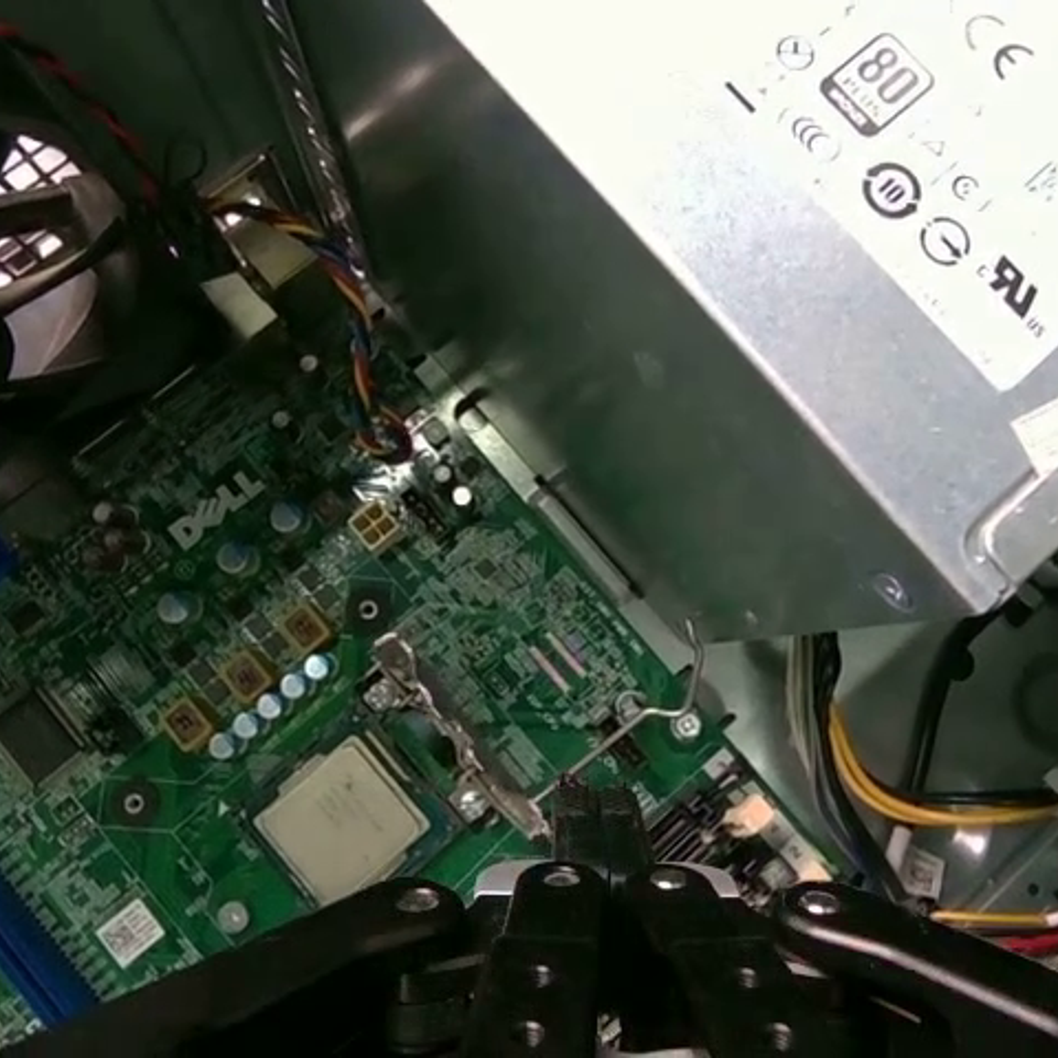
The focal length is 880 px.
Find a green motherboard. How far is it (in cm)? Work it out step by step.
Pixel: (117, 721)
Edge pixels: (33, 910), (503, 480)
Apparent size = √((503 - 33)² + (910 - 480)²) = 637 px
True size ≈ 15.9 cm
Depth = focal length × true size / apparent size = 880 × 15.9 / 637 = 22.0 cm
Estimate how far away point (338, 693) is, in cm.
22.5
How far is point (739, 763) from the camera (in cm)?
22.3
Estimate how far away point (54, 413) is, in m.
0.17
